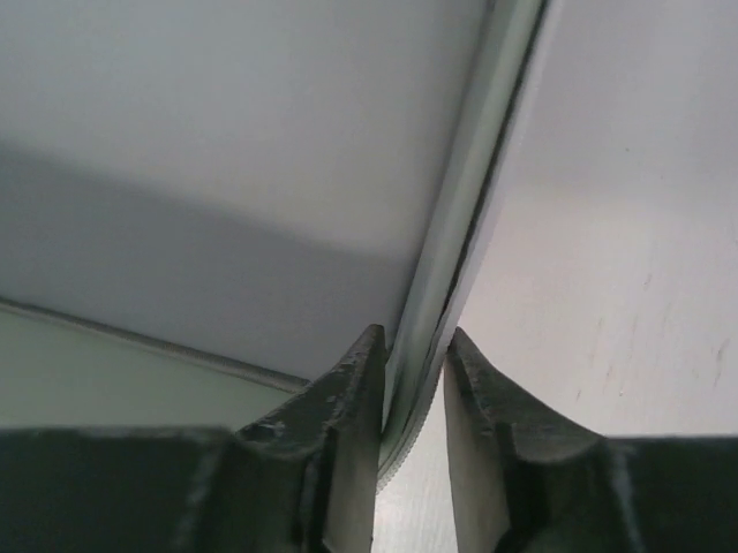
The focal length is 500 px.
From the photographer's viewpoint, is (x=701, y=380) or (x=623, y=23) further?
(x=701, y=380)

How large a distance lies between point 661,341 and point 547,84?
0.12 metres

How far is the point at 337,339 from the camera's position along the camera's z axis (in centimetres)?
20.8

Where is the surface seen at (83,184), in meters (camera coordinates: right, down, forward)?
(-0.110, -0.036, 0.203)

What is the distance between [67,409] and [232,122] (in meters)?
0.12

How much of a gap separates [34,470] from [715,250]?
0.764 feet

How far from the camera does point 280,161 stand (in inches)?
7.75

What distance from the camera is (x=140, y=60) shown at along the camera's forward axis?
194 mm

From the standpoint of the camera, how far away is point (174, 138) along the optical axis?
198 mm

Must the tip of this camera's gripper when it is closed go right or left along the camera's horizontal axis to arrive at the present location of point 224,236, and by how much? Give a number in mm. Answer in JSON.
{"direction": "left", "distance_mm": 70}

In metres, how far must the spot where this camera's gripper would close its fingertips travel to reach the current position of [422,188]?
0.07

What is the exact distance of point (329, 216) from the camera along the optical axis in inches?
7.86

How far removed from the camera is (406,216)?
200 mm

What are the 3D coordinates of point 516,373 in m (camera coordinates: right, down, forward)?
(0.064, 0.042, 0.209)

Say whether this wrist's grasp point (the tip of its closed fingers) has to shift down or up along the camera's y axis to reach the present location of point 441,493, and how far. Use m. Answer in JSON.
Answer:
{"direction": "down", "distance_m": 0.081}

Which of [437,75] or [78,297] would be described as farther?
[78,297]

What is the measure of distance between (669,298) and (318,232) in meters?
0.15

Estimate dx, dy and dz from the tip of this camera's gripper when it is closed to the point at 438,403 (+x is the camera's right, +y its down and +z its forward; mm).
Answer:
(17, 37, 62)

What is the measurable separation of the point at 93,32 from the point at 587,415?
25.0 centimetres

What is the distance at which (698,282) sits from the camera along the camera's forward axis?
197mm

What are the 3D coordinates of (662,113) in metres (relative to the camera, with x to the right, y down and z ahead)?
(0.118, -0.066, 0.187)

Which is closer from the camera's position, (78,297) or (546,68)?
(546,68)

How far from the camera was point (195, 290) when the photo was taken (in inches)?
8.17

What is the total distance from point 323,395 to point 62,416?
0.14 m

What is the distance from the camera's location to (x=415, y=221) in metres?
0.20
